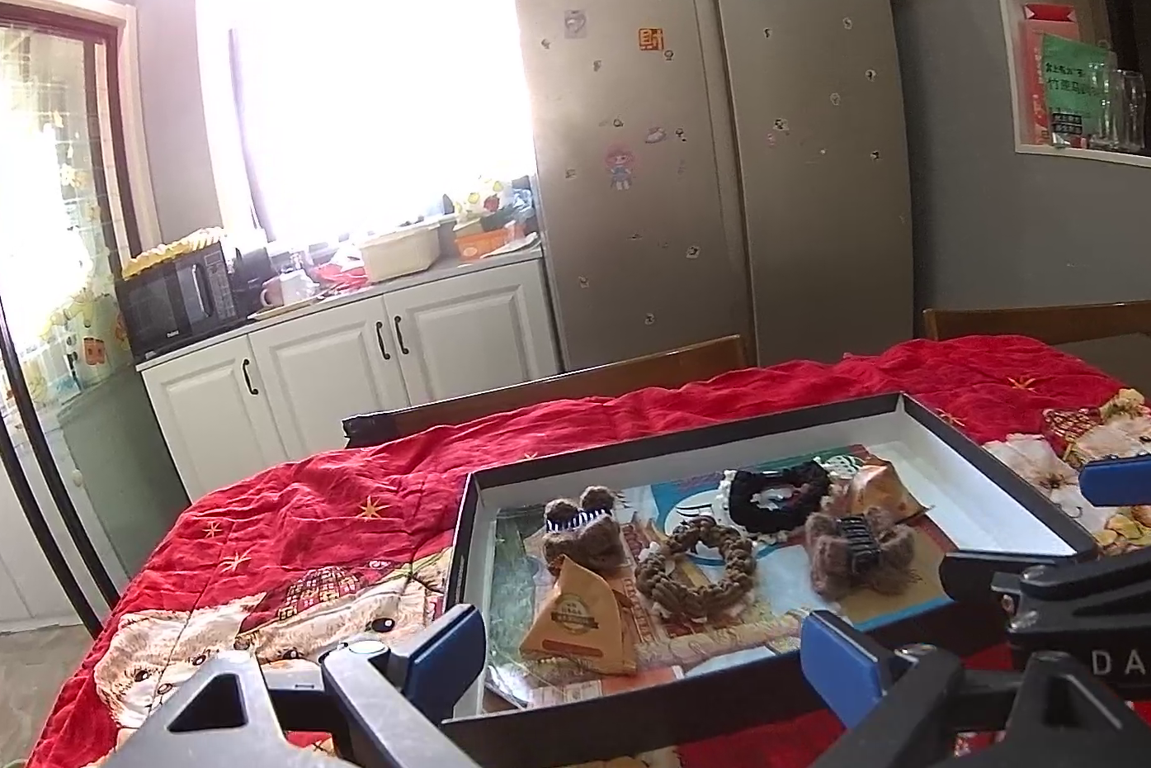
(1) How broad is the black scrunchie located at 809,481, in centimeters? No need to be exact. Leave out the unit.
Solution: 6
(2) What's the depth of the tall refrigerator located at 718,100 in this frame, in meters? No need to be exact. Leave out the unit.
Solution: 1.17
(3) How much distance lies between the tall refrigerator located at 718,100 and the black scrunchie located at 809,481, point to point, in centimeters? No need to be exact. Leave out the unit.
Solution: 115
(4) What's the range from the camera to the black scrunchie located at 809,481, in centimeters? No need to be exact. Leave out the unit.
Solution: 36
